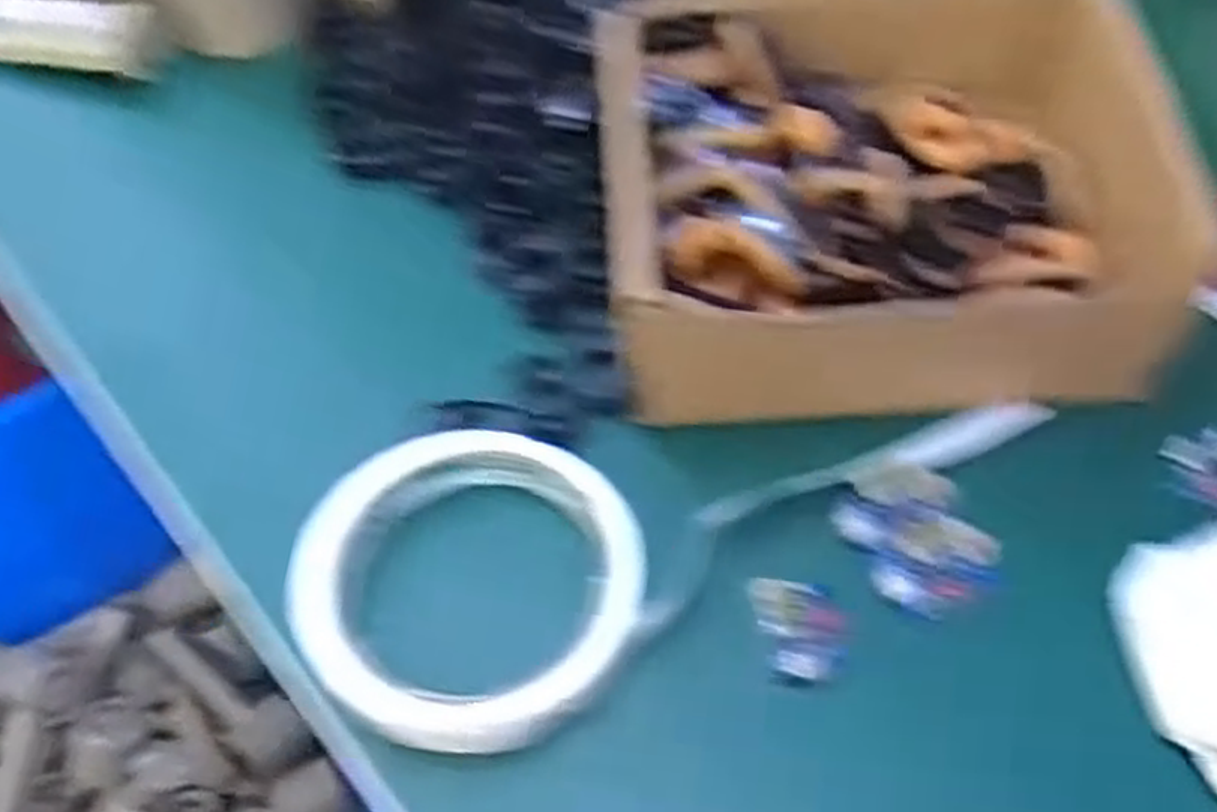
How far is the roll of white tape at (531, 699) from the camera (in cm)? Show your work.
Edges: (283, 586), (647, 586)
Real size ~ 10.2 cm
Size in pixels = 647 - 283 = 364 px
Focal length ~ 1110 px
Distance from the camera = focal length * real size / size in pixels = 1110 * 10.2 / 364 = 31.1 cm
